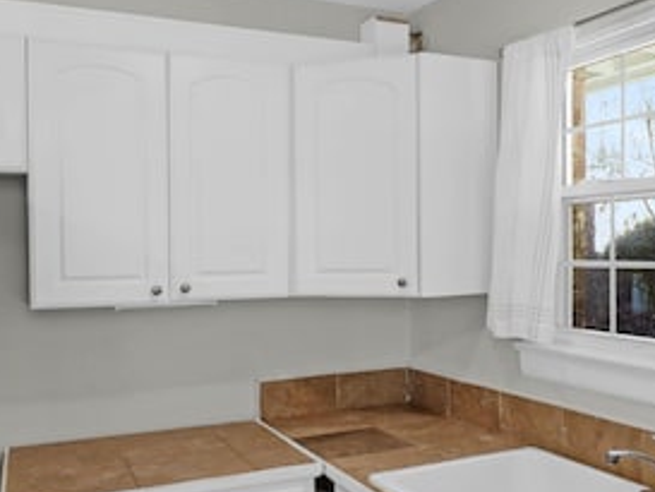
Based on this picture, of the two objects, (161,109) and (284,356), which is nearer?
(161,109)

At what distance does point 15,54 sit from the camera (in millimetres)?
2280

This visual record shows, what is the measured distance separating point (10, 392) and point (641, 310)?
195 centimetres

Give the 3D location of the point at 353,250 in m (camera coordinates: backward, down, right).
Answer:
(-2.56, 0.02, 0.10)

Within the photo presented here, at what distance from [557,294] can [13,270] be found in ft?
5.64

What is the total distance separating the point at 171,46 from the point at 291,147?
1.79ft

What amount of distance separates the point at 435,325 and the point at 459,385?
266mm

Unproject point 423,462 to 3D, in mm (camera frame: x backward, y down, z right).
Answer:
(-2211, 628, 285)

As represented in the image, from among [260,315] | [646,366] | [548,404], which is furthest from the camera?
[260,315]

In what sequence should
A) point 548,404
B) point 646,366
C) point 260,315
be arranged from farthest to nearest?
point 260,315
point 548,404
point 646,366

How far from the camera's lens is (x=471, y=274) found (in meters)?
2.54

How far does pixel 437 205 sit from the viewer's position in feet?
8.18

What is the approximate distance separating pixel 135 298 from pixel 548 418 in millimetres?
1306

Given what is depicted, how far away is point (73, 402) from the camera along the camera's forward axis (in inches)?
103

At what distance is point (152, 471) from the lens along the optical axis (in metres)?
2.26

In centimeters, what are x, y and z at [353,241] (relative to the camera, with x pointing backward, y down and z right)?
(-256, -2, 10)

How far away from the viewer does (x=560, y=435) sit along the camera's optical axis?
2.23 metres

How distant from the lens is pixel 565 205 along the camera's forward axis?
7.59 ft

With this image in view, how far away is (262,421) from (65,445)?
26.1 inches

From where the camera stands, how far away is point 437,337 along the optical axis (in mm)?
2916

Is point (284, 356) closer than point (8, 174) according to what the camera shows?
No

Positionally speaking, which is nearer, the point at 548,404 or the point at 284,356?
the point at 548,404

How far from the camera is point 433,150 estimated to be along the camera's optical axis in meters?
2.50
